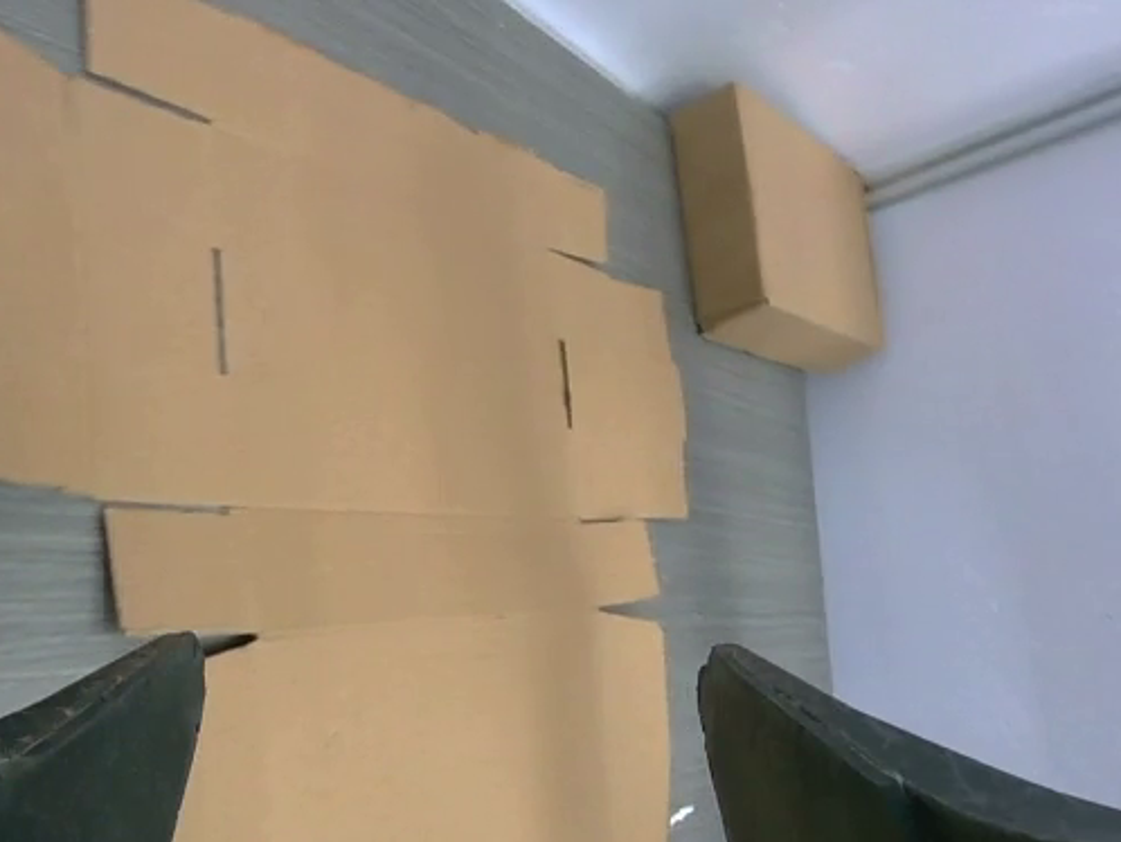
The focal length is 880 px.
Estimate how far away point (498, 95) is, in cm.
57.3
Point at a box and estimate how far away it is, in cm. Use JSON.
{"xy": [777, 224], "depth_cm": 70.8}
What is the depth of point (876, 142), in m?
0.820
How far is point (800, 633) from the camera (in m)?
0.790
